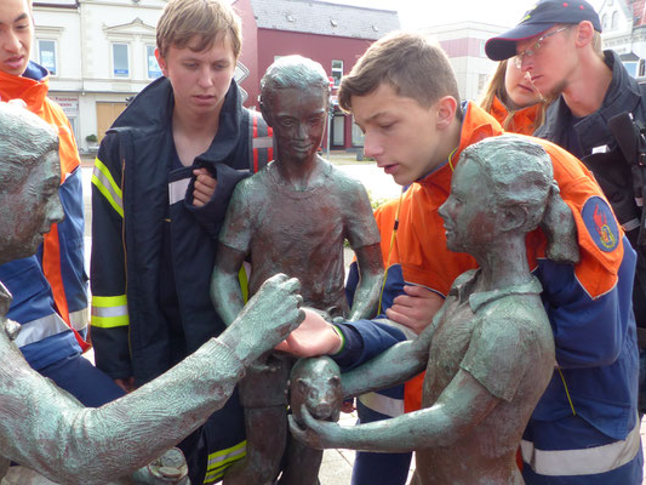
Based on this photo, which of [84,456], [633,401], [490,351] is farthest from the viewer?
[633,401]

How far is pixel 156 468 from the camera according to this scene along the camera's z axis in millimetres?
2008

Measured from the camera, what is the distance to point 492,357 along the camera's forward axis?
1686 mm

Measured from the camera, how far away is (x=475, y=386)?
1.70 m

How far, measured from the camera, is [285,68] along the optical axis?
2.13m

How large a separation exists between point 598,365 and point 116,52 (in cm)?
3624

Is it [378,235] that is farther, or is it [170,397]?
[378,235]

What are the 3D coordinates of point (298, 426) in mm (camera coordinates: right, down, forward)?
(-71, 539, 1812)

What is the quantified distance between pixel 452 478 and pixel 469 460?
0.09m

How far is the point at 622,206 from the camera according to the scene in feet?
7.98

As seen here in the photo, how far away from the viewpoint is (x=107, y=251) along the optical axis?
2.49 meters

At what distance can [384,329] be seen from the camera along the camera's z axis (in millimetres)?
2167

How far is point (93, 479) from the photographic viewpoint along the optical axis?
1.44 m

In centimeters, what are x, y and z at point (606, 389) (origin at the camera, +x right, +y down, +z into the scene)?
(90, 47, 197)

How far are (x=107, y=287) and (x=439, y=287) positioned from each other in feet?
4.33

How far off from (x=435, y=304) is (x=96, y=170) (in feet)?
4.70

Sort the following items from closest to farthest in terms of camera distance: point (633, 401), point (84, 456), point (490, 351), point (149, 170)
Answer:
point (84, 456) < point (490, 351) < point (633, 401) < point (149, 170)

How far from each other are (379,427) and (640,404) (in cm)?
154

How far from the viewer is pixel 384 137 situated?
2.21 metres

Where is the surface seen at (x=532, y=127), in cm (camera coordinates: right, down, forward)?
(111, -61, 328)

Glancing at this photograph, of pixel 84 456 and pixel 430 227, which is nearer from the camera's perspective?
pixel 84 456

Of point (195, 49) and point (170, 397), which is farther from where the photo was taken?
point (195, 49)

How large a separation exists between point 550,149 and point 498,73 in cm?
170
